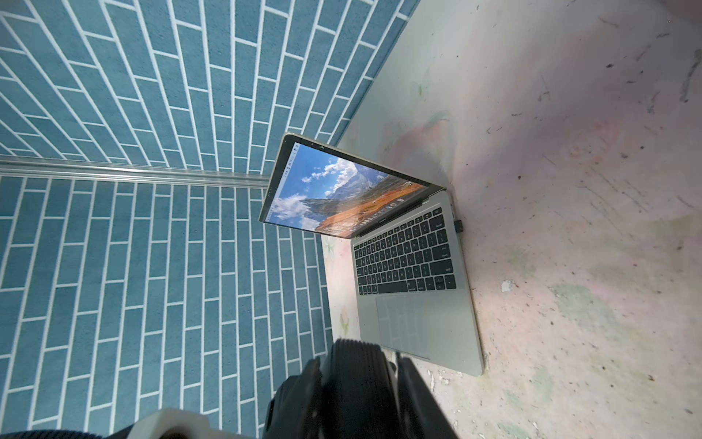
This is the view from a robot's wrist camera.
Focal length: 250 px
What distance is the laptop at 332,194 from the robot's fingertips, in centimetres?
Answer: Around 27.6cm
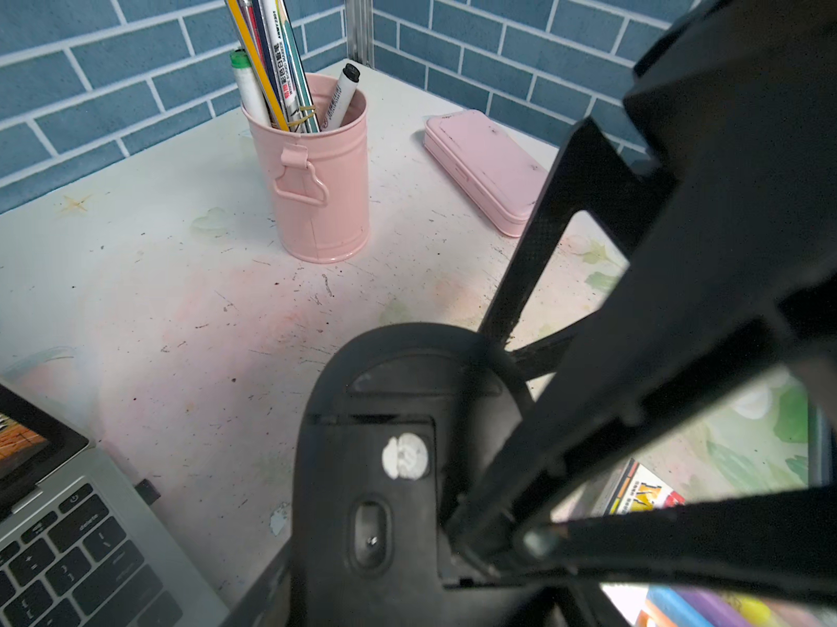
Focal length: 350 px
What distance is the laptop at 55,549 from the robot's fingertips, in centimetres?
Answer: Around 23.8cm
